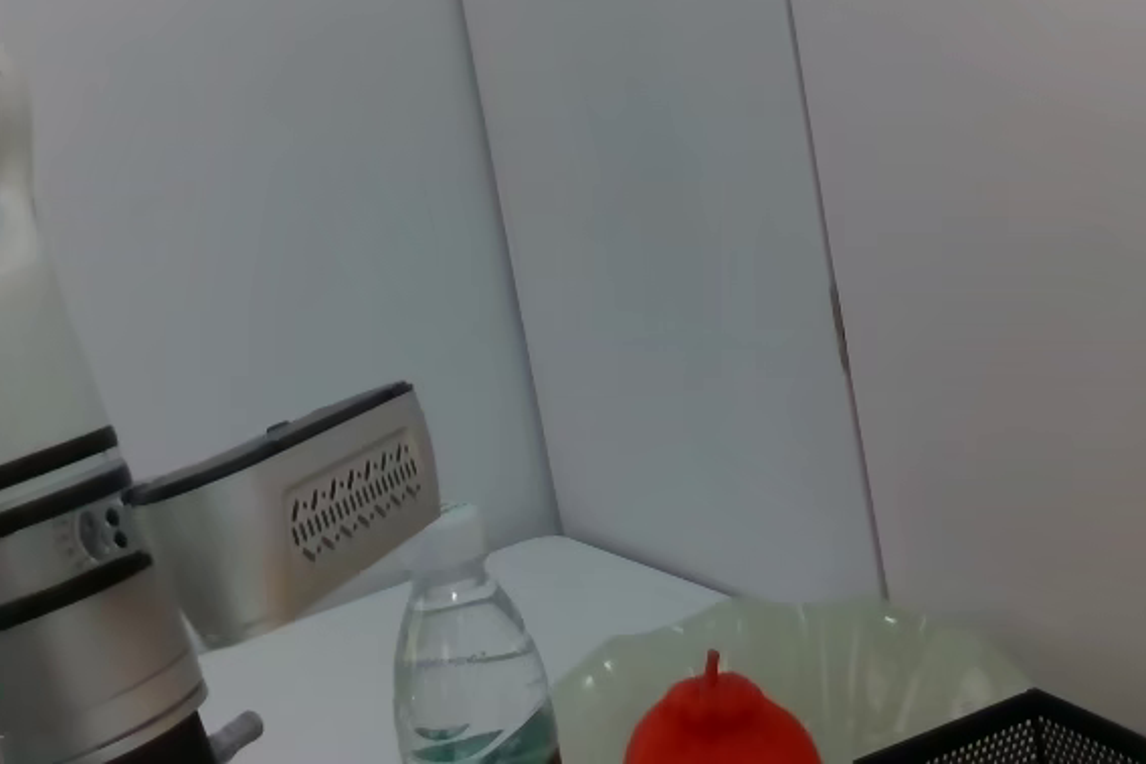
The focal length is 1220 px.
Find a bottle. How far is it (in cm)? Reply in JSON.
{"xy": [473, 665], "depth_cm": 45.3}
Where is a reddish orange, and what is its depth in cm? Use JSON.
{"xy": [718, 726], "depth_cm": 50.9}
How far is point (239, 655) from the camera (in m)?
0.86
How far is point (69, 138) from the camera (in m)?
0.85
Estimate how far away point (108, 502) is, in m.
0.36
